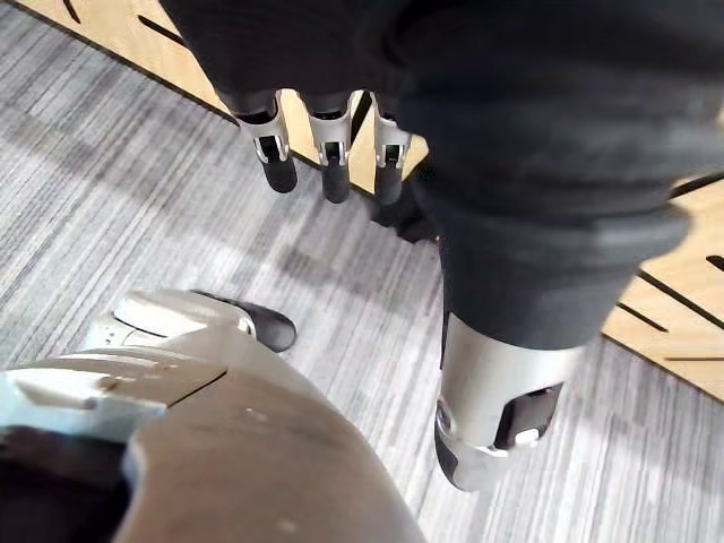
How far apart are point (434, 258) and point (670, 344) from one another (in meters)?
0.533

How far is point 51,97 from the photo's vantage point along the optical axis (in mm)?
587

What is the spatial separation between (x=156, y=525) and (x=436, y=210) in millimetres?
100

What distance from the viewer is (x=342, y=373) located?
0.631 meters

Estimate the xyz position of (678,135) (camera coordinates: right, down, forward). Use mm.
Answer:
(43, -21, 48)

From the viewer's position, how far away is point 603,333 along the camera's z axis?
2.756 ft

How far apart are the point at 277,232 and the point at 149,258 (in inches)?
8.45

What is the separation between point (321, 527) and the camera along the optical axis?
0.317 feet

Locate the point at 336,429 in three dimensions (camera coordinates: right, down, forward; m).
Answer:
(-0.016, 0.068, 0.157)

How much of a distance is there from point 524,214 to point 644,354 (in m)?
1.008

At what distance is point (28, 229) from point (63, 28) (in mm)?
390

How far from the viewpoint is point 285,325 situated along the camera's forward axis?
0.600 meters

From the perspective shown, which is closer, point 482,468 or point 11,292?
point 482,468

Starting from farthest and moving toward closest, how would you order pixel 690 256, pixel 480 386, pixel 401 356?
1. pixel 401 356
2. pixel 690 256
3. pixel 480 386

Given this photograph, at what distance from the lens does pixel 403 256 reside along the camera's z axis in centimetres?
72.1

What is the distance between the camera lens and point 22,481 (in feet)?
0.321

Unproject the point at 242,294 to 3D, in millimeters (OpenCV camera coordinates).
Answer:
(-228, 22, 606)

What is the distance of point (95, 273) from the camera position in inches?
21.66

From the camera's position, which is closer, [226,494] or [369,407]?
[226,494]

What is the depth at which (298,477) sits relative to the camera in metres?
0.113

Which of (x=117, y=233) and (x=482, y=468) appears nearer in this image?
(x=482, y=468)

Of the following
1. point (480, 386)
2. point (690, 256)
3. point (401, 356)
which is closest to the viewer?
point (480, 386)

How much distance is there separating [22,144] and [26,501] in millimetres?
730
